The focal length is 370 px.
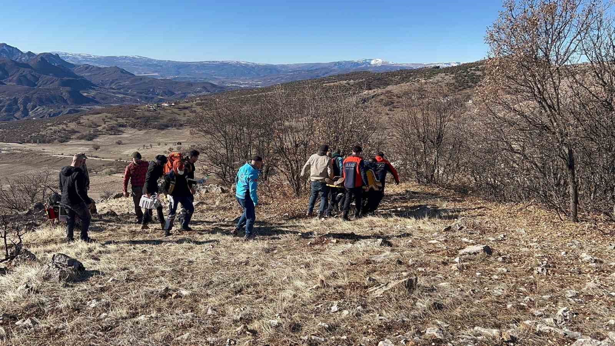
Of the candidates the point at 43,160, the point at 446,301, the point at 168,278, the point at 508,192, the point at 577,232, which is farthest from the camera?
the point at 43,160

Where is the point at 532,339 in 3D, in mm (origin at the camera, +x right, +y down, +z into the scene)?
(1872, 1383, 3061)

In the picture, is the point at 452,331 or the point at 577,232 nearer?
the point at 452,331

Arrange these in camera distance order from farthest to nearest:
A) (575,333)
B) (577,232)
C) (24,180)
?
(24,180), (577,232), (575,333)

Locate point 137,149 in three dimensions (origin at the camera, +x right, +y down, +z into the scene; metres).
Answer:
(-21.92, -3.05, 47.41)

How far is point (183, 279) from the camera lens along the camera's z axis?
4770 mm

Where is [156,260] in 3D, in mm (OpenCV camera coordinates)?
(-2305, 1330, 5621)

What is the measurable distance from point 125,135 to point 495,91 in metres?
65.5

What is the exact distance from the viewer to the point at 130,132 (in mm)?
65125

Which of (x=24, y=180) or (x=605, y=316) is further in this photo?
(x=24, y=180)

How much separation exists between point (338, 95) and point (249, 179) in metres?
6.13

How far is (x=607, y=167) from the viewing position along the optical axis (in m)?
6.29

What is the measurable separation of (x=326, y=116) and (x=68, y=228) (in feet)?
23.3

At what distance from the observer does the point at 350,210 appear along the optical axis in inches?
355

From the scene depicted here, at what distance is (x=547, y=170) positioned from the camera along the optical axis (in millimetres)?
7863

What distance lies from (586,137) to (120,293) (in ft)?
23.6

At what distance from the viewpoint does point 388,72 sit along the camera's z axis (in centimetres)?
6800

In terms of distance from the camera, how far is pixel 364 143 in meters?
11.8

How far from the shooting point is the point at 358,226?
24.3 ft

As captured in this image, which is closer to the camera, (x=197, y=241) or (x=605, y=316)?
(x=605, y=316)

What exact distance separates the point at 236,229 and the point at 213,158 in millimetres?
12263

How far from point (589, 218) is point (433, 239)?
10.1 feet

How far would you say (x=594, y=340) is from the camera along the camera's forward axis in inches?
115
